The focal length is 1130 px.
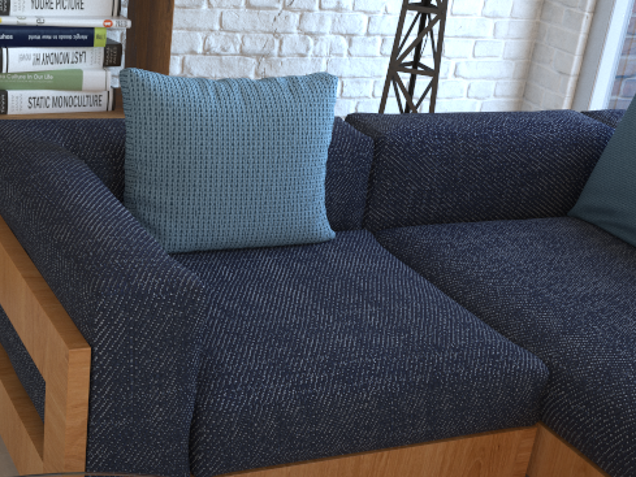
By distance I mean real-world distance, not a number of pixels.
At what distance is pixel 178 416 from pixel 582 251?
54.1 inches

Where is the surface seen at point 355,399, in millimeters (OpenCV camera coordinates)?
(71, 306, 2135)

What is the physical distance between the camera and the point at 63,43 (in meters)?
3.10

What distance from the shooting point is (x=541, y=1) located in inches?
167

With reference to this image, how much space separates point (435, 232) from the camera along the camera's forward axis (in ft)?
9.64

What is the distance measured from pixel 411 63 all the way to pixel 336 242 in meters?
1.16

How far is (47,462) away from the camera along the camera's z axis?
1.98 m

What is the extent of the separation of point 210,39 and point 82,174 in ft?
4.81

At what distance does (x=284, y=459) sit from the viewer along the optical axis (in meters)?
2.09

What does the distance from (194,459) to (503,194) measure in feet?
4.68

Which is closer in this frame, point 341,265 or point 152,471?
point 152,471

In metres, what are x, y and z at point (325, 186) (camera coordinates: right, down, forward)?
(0.02, -0.13, 2.85)

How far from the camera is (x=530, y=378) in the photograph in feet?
7.60

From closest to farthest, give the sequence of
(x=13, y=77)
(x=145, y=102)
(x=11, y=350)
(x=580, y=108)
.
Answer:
(x=11, y=350)
(x=145, y=102)
(x=13, y=77)
(x=580, y=108)

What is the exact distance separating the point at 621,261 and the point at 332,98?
33.4 inches

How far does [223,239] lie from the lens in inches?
102

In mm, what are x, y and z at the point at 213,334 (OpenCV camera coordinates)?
(-203, 189, 2202)

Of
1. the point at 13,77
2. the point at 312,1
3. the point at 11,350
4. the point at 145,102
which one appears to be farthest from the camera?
the point at 312,1

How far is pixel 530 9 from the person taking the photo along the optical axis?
4235mm

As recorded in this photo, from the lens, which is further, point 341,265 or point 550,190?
point 550,190

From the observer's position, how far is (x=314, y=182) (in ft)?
8.79

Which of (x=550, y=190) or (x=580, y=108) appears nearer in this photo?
(x=550, y=190)

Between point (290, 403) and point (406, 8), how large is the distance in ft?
6.00
